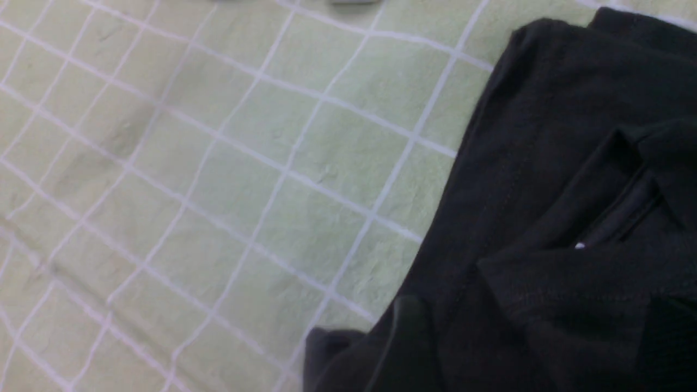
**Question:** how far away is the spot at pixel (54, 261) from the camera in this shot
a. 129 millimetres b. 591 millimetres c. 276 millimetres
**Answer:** c. 276 millimetres

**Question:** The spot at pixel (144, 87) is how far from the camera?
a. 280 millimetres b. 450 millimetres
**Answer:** a. 280 millimetres

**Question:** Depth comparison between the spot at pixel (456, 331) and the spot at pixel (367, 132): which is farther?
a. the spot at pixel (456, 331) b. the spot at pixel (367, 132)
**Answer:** b. the spot at pixel (367, 132)

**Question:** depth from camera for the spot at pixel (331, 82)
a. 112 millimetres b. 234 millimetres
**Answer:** b. 234 millimetres

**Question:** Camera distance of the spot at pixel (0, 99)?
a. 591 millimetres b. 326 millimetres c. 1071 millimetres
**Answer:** b. 326 millimetres

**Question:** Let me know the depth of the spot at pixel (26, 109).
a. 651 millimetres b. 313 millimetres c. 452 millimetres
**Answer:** b. 313 millimetres

